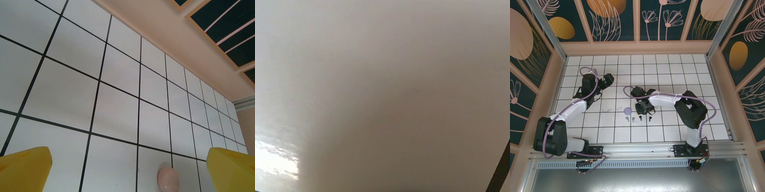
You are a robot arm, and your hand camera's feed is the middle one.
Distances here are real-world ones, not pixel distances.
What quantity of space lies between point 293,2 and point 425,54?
37 mm

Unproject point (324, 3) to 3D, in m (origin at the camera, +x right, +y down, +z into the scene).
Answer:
(-0.015, -0.024, 0.081)

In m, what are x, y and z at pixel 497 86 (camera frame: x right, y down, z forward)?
(0.031, -0.003, 0.080)

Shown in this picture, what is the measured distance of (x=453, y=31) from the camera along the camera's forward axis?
0.079 m

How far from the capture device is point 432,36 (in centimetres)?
7.9

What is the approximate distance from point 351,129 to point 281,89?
2.2 centimetres

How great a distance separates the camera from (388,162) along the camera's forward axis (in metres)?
0.088

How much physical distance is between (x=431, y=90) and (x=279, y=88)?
1.66 inches

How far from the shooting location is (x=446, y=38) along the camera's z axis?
0.079 metres

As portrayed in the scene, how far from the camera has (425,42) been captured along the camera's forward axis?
80 millimetres

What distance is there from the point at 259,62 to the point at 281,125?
1.8 cm

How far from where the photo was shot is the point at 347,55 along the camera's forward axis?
8.3 centimetres

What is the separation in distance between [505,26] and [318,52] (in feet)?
0.162

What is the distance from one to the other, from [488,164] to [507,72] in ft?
0.088

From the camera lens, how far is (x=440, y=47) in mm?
80

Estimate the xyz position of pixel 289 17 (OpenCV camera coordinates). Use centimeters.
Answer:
(-2.4, -2.0, 8.3)

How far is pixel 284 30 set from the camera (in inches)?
3.30

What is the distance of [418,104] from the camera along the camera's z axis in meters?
0.083
